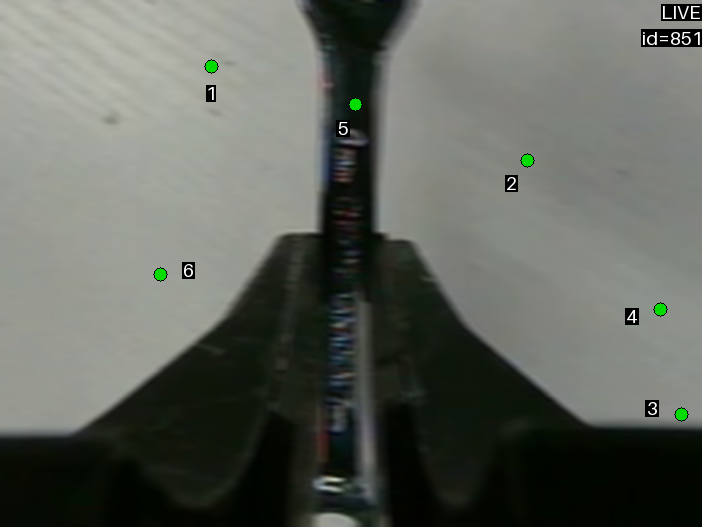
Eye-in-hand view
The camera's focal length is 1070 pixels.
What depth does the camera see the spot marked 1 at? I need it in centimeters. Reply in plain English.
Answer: Approximately 19.0 centimeters.
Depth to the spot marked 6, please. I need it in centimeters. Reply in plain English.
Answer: Maybe 21.2 centimeters.
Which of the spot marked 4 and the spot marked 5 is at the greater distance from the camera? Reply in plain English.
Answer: The farther one is the spot marked 4.
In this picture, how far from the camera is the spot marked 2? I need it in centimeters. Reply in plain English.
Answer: Maybe 19.2 centimeters.
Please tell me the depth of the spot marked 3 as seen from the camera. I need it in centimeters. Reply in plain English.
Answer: Around 21.3 centimeters.
